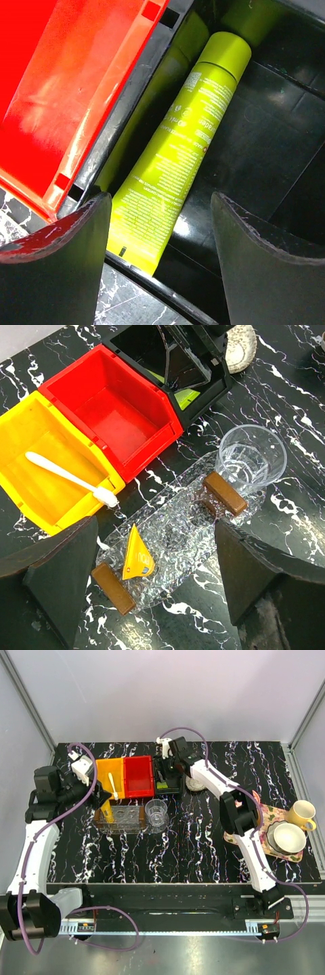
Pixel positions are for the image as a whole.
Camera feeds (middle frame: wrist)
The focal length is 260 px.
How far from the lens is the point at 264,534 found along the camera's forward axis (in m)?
0.386

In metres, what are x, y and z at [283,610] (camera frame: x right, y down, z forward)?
(0.032, 0.032, 0.069)

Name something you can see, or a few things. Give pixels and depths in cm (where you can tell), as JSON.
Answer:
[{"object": "yellow toothpaste tube", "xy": [138, 555], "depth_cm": 24.4}, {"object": "clear plastic cup", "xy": [251, 456]}, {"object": "white toothbrush", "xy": [54, 467], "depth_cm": 38.6}, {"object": "clear tray", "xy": [177, 521]}, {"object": "yellow bin", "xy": [15, 446], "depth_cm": 40.9}, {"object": "empty red bin", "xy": [113, 413], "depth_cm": 44.9}]

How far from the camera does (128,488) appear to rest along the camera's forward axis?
406mm

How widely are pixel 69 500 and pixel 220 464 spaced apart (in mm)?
228

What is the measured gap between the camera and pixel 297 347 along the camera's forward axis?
0.505m

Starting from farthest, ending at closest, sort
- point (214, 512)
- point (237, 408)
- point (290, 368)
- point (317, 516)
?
point (290, 368)
point (237, 408)
point (317, 516)
point (214, 512)

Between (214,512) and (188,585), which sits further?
(188,585)

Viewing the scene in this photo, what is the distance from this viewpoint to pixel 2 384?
46.8 centimetres

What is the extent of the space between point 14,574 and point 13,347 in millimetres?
554

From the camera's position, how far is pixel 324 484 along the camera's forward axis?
0.414m

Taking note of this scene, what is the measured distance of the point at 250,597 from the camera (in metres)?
0.093

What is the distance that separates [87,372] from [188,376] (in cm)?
16.4

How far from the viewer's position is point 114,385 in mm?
448

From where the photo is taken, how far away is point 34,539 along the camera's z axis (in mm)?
377

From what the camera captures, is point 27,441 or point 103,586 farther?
point 27,441

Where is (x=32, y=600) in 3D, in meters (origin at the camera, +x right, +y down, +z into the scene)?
(-0.037, 0.032, 0.073)

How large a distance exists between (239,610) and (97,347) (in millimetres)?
414
